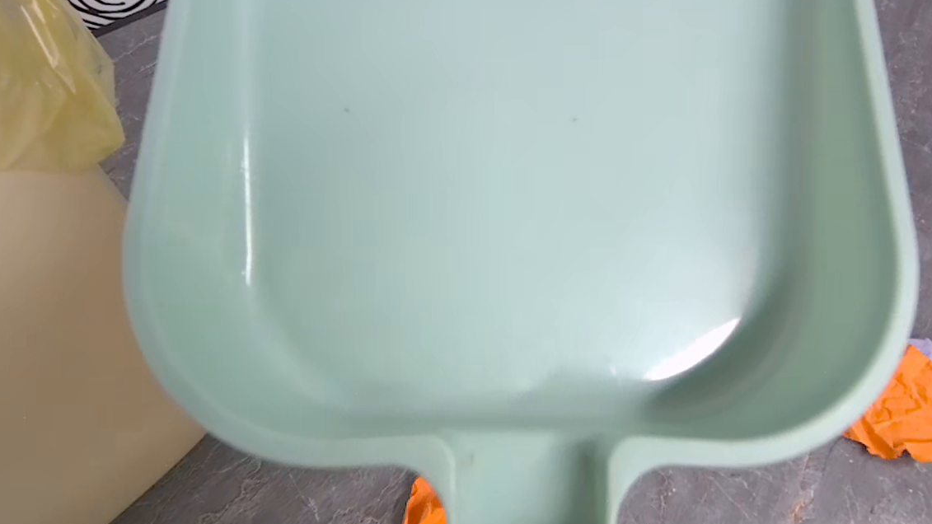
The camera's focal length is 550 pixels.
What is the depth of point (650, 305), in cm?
12.4
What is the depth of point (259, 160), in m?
0.12
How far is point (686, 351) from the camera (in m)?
0.12
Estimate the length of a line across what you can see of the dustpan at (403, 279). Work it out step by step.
Physical size ~ 13.3 cm
Opposite edges: (125, 261), (911, 313)
Size in the image = sqrt((911 - 125)**2 + (313 - 261)**2) = 788 px
